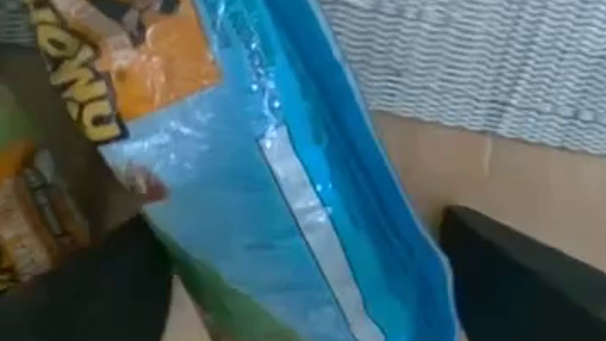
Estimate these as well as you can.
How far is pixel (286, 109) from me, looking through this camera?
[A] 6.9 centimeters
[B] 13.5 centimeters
A
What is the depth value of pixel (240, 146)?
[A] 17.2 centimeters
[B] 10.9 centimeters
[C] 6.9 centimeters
C
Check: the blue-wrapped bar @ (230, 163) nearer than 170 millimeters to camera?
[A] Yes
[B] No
A
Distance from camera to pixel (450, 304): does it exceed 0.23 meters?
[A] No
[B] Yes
A
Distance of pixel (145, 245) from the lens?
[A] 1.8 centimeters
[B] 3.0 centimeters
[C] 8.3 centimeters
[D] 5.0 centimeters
C
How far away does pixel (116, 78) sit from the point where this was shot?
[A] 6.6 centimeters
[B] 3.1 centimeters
A
